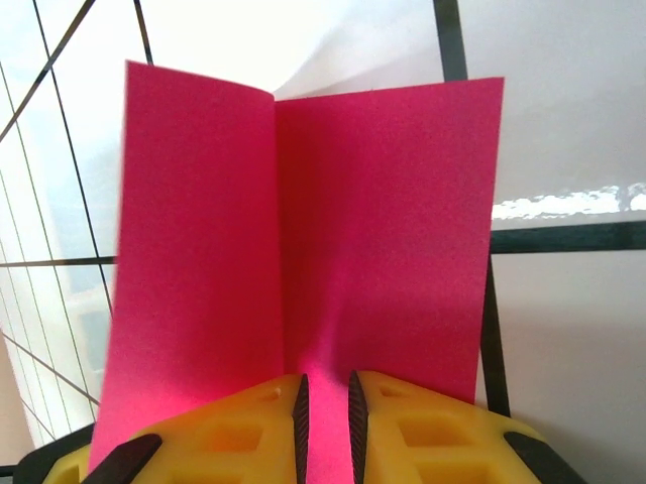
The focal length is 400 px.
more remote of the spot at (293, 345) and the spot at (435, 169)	the spot at (293, 345)
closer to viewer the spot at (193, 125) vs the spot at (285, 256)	the spot at (193, 125)
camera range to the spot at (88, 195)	19.5 cm
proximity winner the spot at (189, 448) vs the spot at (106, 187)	the spot at (189, 448)
